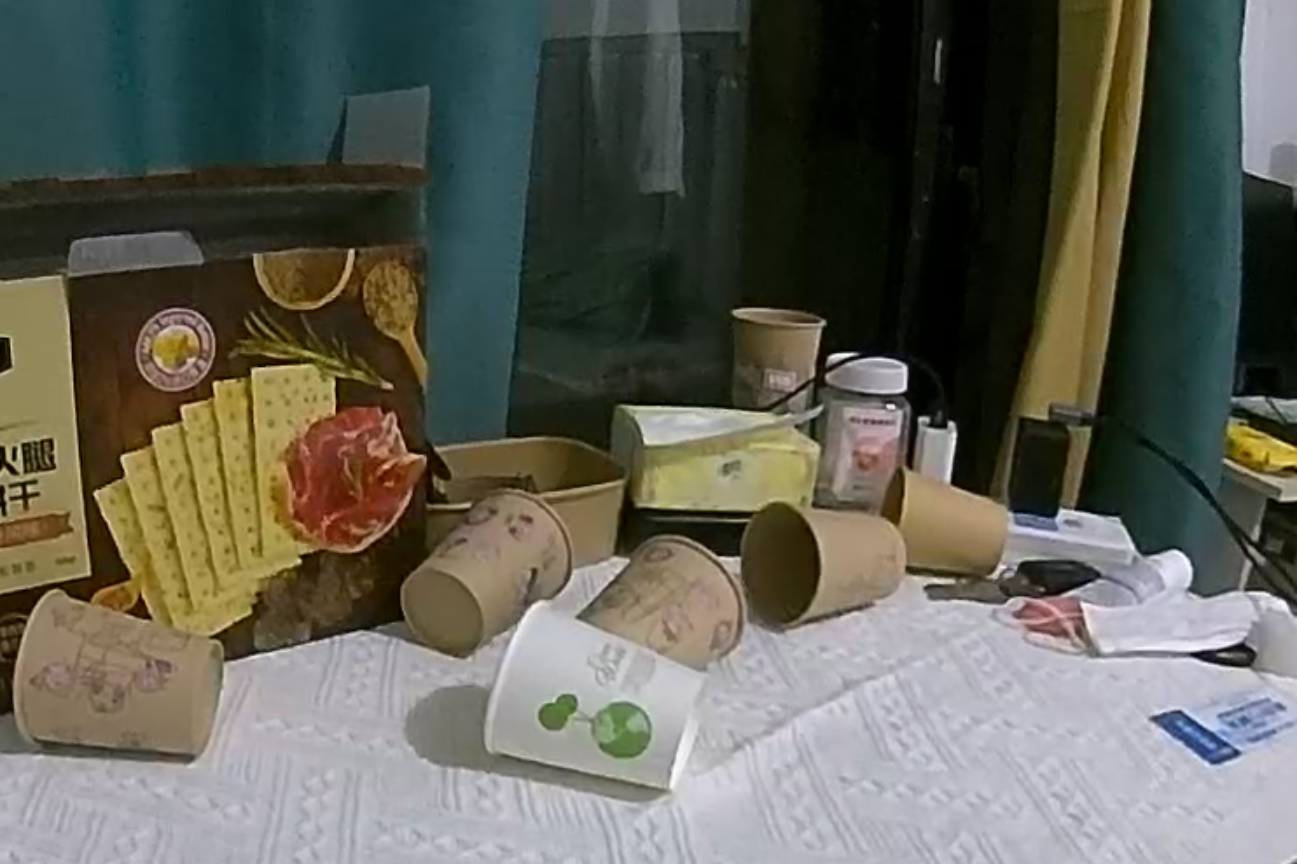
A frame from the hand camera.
how long is the thing, the cup at x=581, y=698
Measure in cm. Roughly is fine. Just the number.

9

How wide does the cup at x=581, y=698 measure (cm)? Roughly is fine. Just the number.

6

Could you estimate how far the cup at x=581, y=698 is from the camera (cm)? Roughly is fine. Just the number.

45

